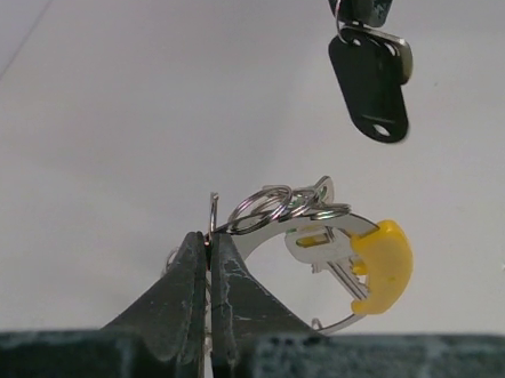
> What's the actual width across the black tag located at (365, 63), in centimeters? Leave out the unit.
1.9
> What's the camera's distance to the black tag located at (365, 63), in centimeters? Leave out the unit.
14.7
